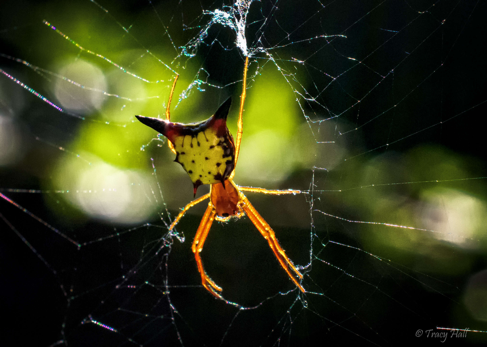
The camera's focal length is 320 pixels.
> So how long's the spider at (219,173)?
2 centimeters
